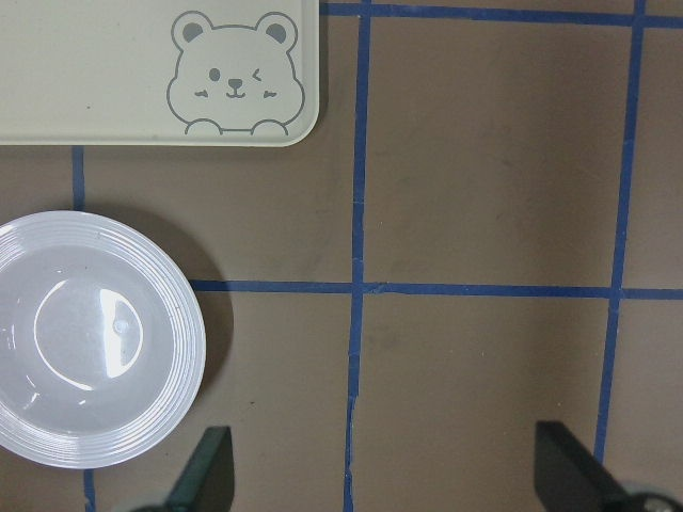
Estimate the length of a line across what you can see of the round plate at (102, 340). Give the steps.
Actual span ~ 22.0 cm
Edges: (102, 218), (102, 465)
Span in the image = 465 - 218 = 247 px
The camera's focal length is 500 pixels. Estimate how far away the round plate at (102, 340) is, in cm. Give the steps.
Distance = focal length * actual span / span in the image = 500 * 22.0 / 247 = 44.5 cm
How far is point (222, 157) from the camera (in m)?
0.431
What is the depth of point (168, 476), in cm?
47.1
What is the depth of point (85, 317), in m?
0.440
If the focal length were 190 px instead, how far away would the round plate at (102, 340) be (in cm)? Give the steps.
Distance = focal length * actual span / span in the image = 190 * 22.0 / 247 = 16.9 cm
